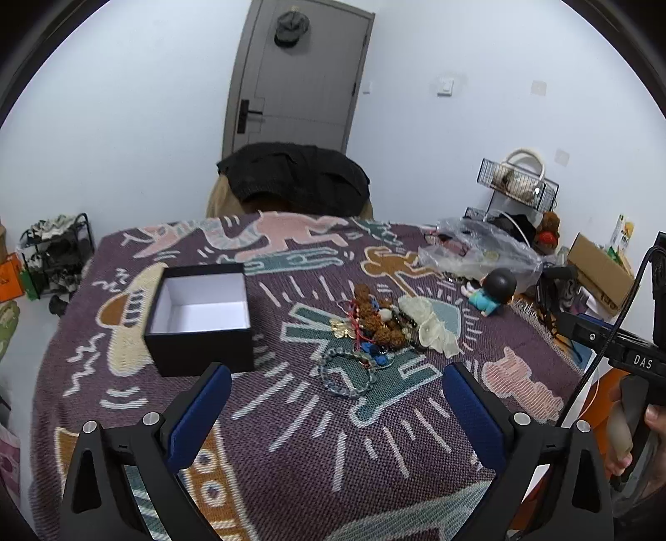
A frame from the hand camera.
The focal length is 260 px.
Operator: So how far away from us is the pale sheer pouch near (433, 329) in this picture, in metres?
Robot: The camera is 0.32 metres from the pale sheer pouch near (433, 329).
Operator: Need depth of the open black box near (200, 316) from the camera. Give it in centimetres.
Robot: The depth is 28 centimetres.
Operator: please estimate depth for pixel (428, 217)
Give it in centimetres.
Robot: I'd estimate 117 centimetres.
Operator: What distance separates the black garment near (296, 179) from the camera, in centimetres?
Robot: Roughly 72 centimetres.
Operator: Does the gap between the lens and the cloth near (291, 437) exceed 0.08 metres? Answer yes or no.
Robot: Yes
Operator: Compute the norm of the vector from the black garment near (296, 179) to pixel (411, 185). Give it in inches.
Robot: About 30 inches, straight-line.
